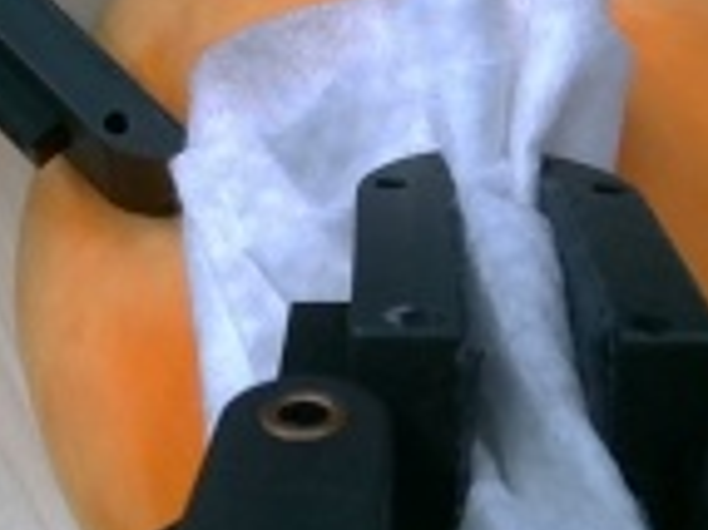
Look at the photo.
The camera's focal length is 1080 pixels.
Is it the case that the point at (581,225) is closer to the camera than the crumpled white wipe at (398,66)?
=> Yep
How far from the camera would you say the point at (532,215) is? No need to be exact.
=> ~10 centimetres
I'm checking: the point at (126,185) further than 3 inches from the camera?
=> Yep
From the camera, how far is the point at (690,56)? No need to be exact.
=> ~14 centimetres
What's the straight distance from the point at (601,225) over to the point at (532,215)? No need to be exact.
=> ~1 centimetre
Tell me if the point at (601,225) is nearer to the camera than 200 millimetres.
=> Yep
